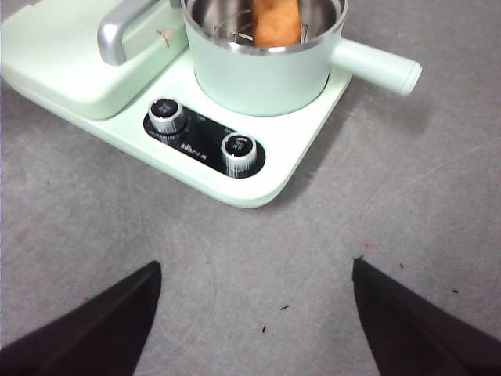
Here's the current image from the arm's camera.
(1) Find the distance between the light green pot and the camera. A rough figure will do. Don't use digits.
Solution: thirty-three centimetres
